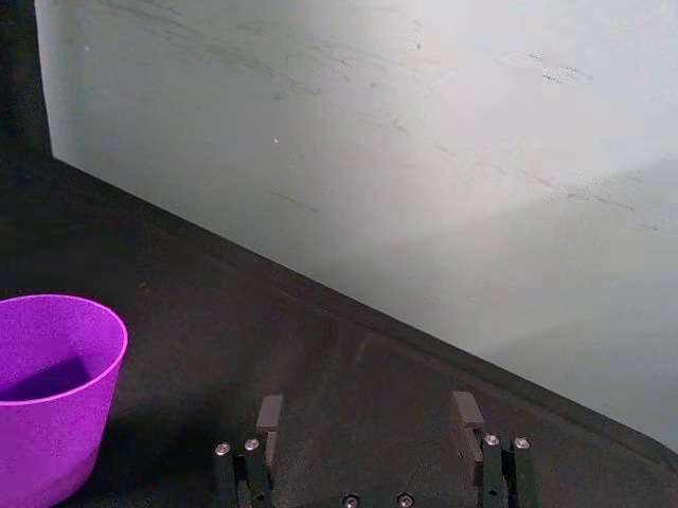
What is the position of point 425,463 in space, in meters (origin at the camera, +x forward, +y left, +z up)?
(0.288, -0.060, -0.145)

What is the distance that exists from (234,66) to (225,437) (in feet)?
2.01

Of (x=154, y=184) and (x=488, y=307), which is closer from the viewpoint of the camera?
(x=488, y=307)

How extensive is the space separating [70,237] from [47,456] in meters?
0.26

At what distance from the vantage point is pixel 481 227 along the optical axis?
65.5 cm

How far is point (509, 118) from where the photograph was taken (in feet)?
1.92

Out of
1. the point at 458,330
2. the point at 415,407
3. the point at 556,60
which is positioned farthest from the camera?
the point at 458,330

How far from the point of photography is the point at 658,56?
1.667 feet

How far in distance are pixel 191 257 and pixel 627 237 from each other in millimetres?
589

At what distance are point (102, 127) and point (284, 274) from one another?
24.83 inches

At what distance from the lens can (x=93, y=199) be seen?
433 millimetres

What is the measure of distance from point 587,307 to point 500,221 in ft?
0.64

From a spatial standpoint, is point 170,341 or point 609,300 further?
point 609,300

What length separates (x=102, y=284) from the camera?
334 mm

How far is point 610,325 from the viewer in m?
0.65

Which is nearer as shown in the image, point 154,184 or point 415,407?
point 415,407

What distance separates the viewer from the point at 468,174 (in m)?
0.63

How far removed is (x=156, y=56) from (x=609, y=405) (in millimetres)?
984

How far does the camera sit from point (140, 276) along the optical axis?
1.161ft

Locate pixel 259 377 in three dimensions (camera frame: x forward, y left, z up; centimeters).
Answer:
(30.5, 5.8, -9.0)

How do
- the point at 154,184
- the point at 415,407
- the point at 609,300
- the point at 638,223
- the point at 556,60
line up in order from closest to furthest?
the point at 415,407
the point at 556,60
the point at 638,223
the point at 609,300
the point at 154,184

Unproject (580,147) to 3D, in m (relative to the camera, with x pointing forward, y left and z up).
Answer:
(0.571, -0.333, 0.148)

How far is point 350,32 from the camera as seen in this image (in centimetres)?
61.2
